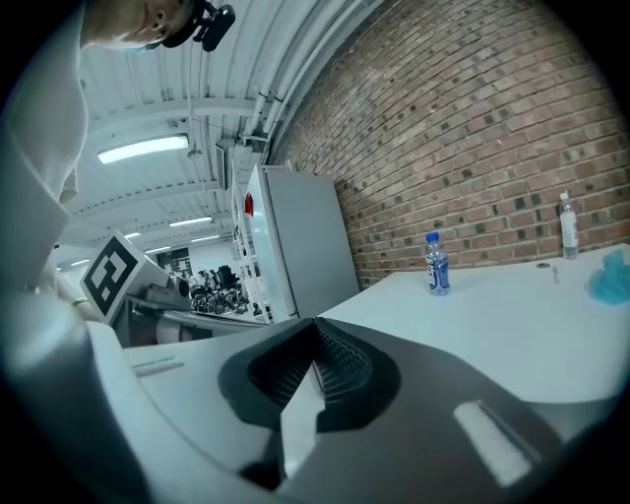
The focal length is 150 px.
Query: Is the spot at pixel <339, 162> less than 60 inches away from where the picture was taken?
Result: Yes
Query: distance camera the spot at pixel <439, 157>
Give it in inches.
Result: 19.7 inches
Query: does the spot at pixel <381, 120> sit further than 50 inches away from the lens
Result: No
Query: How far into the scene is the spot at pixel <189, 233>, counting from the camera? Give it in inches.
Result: 126.3 inches
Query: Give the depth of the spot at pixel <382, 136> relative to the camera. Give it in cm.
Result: 70.0 centimetres
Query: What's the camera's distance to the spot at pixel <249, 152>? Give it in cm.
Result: 179.7 centimetres
